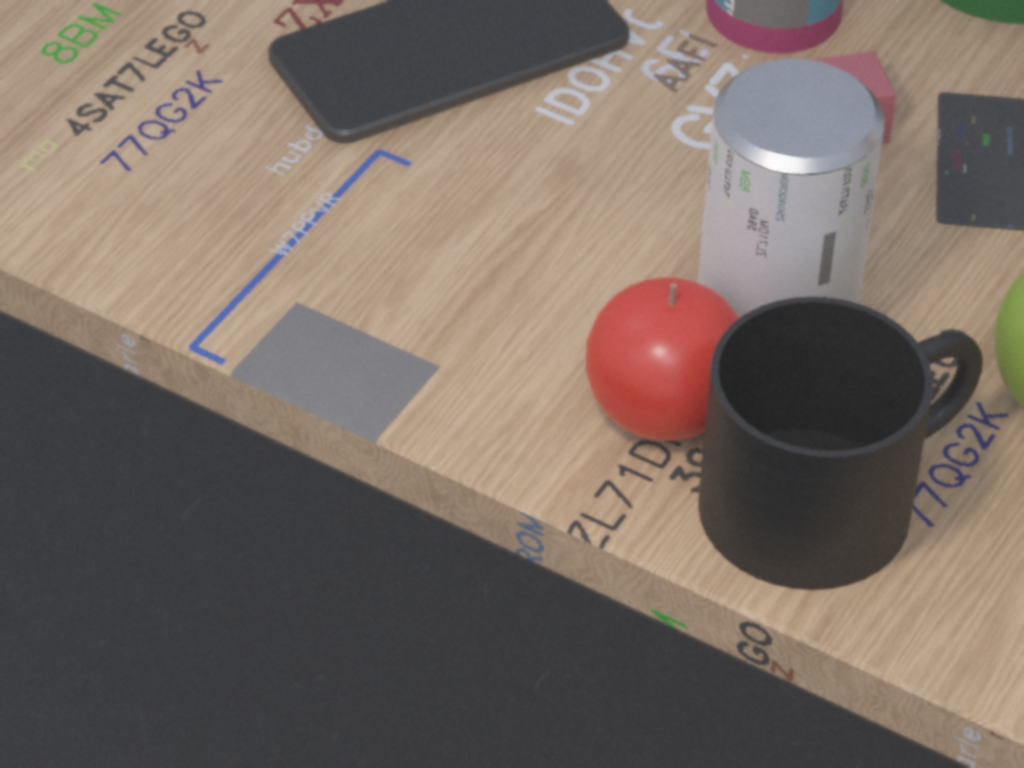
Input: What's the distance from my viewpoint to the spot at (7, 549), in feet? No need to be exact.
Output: 7
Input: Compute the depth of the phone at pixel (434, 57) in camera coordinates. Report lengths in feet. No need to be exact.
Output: 4
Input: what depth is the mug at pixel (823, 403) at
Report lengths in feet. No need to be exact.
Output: 4
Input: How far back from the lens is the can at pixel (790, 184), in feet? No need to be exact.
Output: 4
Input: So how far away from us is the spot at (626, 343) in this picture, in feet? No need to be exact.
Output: 4
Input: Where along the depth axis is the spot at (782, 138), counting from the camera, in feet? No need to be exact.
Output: 4
